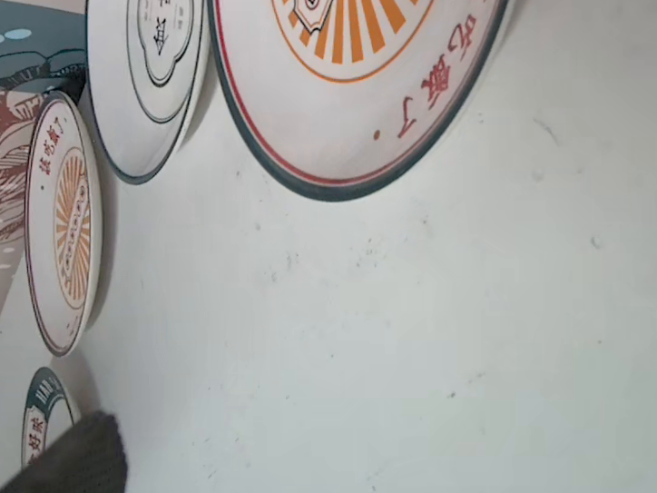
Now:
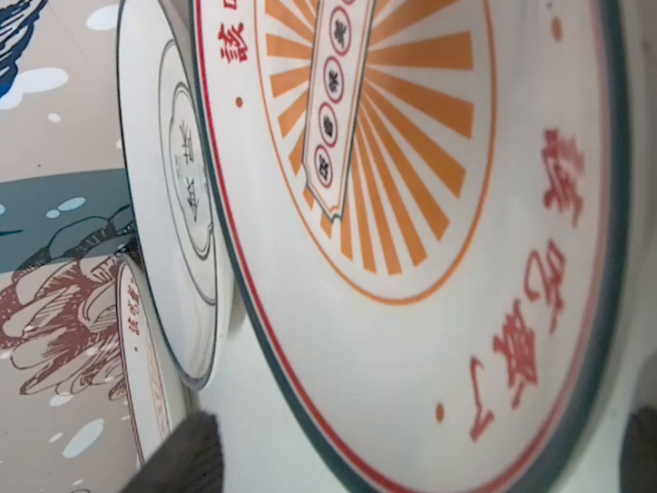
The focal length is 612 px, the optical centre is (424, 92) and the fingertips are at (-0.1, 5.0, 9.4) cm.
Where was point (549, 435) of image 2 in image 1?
[447, 109]
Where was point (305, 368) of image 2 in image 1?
[270, 131]
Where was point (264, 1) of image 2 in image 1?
out of view
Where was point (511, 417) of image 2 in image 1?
[427, 114]
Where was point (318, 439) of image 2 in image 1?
[277, 170]
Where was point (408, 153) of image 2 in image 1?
out of view
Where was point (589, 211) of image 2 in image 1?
out of view
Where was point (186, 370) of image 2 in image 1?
[126, 173]
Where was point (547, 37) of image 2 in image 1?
out of view
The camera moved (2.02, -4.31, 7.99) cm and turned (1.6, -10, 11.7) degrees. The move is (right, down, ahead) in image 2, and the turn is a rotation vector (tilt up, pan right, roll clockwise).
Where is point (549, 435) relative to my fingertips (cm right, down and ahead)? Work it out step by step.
In image 1: (447, 109)
Lens distortion: small
Without the rotation = (447, 109) rotated by (-1.6, 10, -11.7) degrees = (560, 110)
Parallax in y = 110 - 435 = -325 px
Pixels from centre = 110 - 92 = 18 px
Depth = (focal length * move down - pixels from centre * move ahead) / parallax = (612 * (-4.31) - 18 * 7.99) / (-325) = (-2637.72 - 143.82) / (-325) = -2781.54 / (-325) = 8.6 cm
Right of the camera ~ 1.7 cm
Down from the camera ~ 4.5 cm
Offset = (right, down, depth) - fingertips = (1.7, 4.5, 8.6) - (-0.1, 5.0, 9.4) = (1.8, -0.5, -0.8) cm
Would closing now pinch that exact spot? yes
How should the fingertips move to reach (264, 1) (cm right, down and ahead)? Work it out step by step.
In image 1: out of view, so can't triangulate
Estimated depth ~ 18.9 cm
Right of the camera ~ -4.9 cm
Down from the camera ~ -2.6 cm
Offset = (right, down, depth) - fingertips = (-4.9, -2.6, 18.9) - (-0.1, 5.0, 9.4) = (-4.8, -7.6, 9.5) cm
Would closing now pinch that exact spot? no
